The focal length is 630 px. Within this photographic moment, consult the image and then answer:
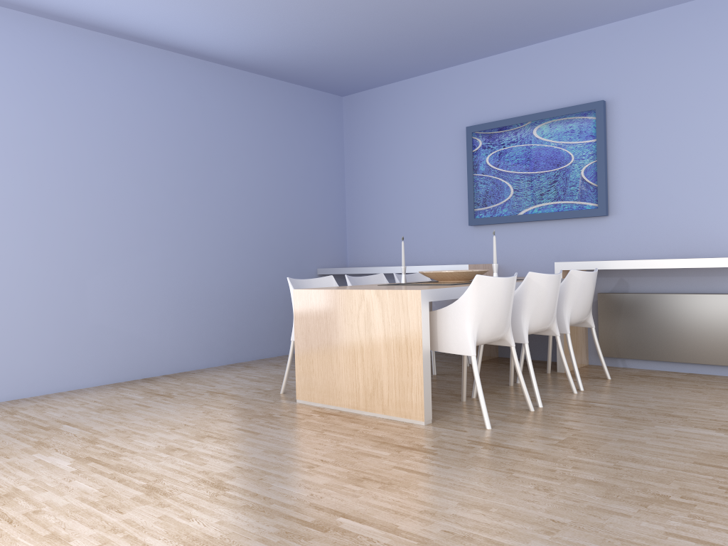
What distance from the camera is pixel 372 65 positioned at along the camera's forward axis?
228 inches

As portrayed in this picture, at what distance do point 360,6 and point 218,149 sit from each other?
1.89 m

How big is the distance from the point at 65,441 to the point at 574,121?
4.26 m

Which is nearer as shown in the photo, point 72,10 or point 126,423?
point 126,423

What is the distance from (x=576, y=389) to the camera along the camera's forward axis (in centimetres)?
414

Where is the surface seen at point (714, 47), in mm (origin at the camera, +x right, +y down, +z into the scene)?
(2483, -1592, 4461)

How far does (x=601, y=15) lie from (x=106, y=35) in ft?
12.4

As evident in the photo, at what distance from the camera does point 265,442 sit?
3.10 m

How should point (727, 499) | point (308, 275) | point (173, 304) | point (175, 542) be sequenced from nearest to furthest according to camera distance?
1. point (175, 542)
2. point (727, 499)
3. point (173, 304)
4. point (308, 275)

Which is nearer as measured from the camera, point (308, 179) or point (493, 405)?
point (493, 405)

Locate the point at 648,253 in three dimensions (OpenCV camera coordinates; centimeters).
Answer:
(216, -15, 479)

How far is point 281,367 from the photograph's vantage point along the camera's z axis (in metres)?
5.40

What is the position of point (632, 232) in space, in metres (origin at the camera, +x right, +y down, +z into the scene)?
(2.07, -0.32, 4.87)

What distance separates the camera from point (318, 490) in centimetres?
241

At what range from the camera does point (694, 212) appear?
15.0 feet

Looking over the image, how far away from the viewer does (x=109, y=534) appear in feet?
6.74

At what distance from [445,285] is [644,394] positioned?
4.66ft

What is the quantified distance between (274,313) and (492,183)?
2382mm

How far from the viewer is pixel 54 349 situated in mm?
4542

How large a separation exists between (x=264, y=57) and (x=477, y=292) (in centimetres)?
329

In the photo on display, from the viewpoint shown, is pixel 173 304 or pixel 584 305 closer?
pixel 584 305

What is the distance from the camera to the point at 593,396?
155 inches

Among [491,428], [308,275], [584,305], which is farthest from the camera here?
[308,275]
